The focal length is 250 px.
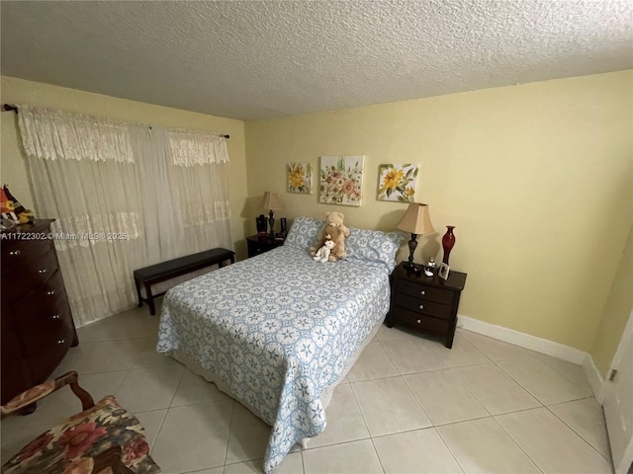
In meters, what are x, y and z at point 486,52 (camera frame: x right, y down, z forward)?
(0.97, -1.05, 1.43)

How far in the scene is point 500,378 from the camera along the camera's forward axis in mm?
1891

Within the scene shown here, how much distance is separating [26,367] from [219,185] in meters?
2.43

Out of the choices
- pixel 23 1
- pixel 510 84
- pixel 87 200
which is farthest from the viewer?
pixel 87 200

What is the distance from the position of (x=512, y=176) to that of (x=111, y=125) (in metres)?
3.55

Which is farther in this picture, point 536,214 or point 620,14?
point 536,214

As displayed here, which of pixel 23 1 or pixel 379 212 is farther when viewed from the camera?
pixel 379 212

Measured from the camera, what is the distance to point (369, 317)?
79.4 inches

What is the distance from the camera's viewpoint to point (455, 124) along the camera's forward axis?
7.20 feet

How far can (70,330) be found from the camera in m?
2.04

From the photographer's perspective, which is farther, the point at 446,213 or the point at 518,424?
the point at 446,213

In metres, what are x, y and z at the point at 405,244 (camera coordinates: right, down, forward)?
(0.93, 0.08, 2.64)

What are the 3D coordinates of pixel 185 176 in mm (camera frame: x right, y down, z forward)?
(-1568, -728, 2996)

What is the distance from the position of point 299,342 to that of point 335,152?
2.18 m

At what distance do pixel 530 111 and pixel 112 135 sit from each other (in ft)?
11.7

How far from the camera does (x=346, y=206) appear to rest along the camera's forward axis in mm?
2938

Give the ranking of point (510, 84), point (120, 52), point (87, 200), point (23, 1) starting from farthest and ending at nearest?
point (87, 200), point (510, 84), point (120, 52), point (23, 1)

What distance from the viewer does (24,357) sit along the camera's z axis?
1.52 meters

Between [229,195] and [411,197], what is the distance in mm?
2474

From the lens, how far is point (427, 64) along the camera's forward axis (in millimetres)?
1591

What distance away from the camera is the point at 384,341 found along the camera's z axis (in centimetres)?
231

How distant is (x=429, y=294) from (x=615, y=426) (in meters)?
1.19

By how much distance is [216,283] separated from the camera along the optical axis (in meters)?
1.96
